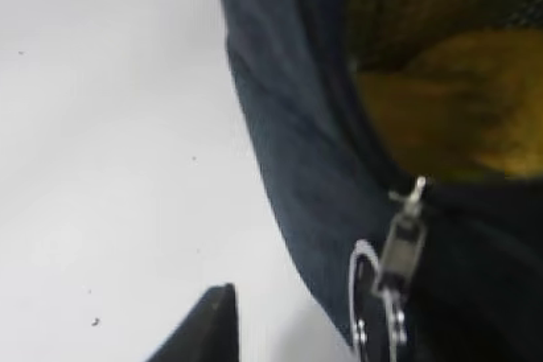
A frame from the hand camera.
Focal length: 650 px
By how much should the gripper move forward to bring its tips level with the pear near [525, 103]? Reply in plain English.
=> The along-axis distance from the fingertips to the pear near [525, 103] works out to 31 mm.
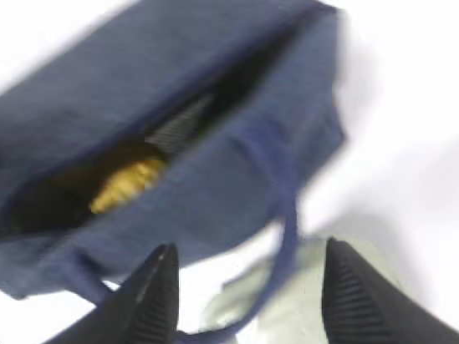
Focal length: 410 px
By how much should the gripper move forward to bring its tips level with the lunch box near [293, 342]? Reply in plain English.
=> The along-axis distance from the fingertips to the lunch box near [293, 342] works out to 111 mm.
